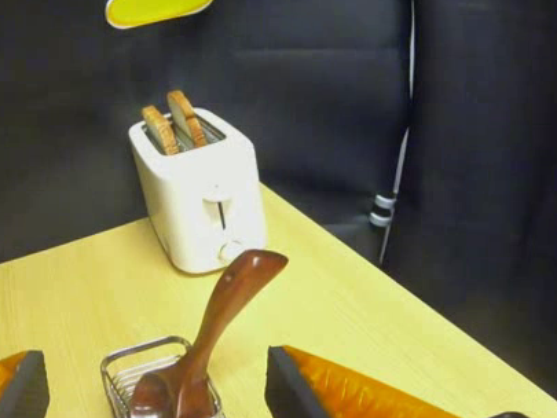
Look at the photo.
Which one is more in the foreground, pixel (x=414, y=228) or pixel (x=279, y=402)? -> pixel (x=279, y=402)
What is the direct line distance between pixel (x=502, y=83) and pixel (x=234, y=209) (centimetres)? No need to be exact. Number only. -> 43
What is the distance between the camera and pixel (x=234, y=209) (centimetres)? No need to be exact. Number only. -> 51
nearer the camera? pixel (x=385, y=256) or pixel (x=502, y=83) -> pixel (x=502, y=83)
